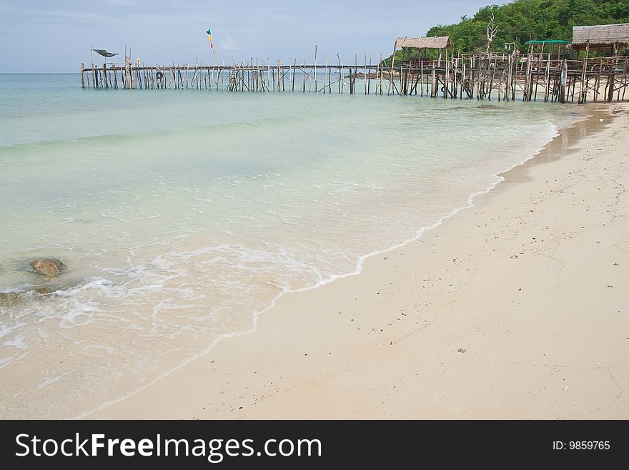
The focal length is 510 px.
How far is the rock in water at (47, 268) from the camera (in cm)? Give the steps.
Endpoints: (30, 267), (66, 267)
True size ≈ 38.4 cm
Size in pixels = 66 - 30 = 36 px
Depth = focal length · true size / size in pixels = 510 · 38.4 / 36 = 544.0 cm
